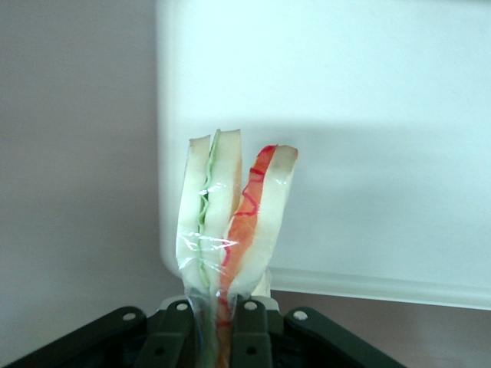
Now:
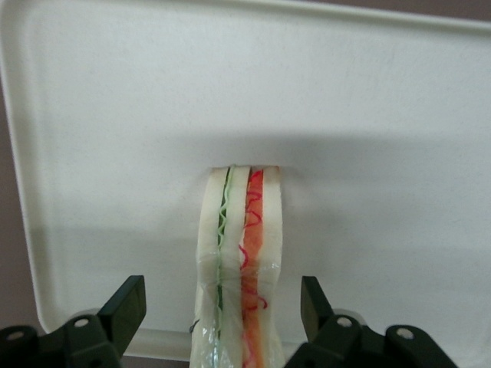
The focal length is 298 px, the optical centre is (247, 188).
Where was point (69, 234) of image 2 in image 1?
hidden
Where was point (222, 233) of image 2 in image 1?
moved
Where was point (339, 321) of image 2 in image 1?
on the gripper
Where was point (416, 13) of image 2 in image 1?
out of view
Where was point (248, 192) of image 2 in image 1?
moved
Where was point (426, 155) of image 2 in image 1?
out of view
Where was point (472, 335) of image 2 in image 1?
out of view
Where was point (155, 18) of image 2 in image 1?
out of view
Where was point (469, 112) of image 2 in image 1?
out of view
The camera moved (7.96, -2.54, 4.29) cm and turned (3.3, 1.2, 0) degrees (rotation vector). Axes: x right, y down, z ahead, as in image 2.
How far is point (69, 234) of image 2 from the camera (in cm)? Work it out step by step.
Same point in image 1: hidden, so can't triangulate
Depth by eye ≈ 22.3 cm
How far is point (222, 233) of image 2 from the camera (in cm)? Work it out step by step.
Same point in image 1: it moved, so can't triangulate
Depth by eye ≈ 16.0 cm
